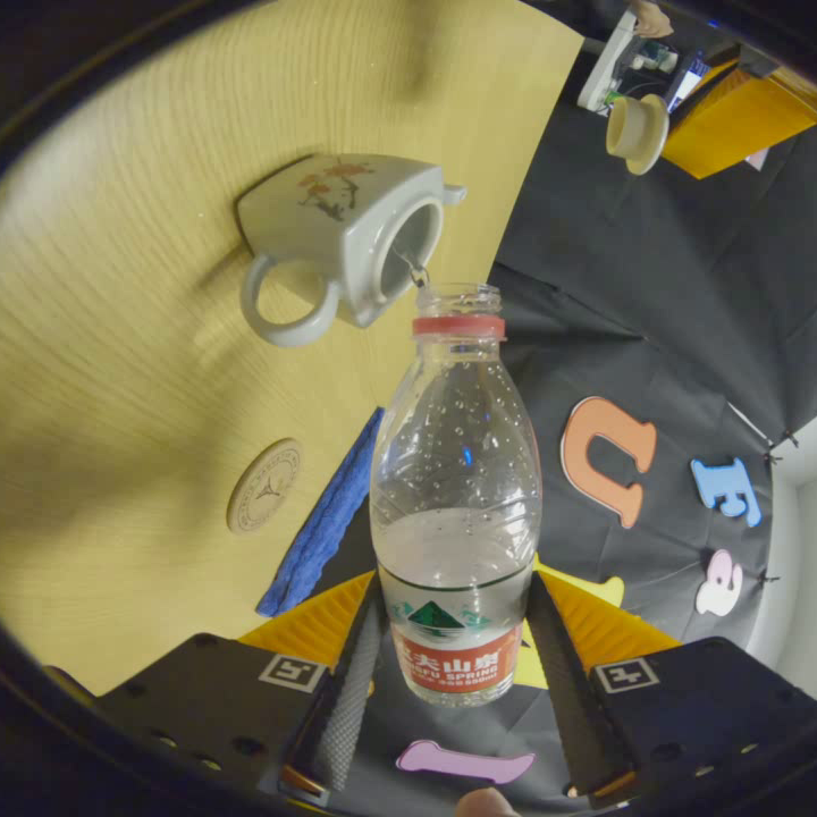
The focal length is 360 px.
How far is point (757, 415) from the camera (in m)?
1.276
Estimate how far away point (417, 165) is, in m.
0.115
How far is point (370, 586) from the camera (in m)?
0.126
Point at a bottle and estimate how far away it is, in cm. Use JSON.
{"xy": [456, 461], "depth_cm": 11.0}
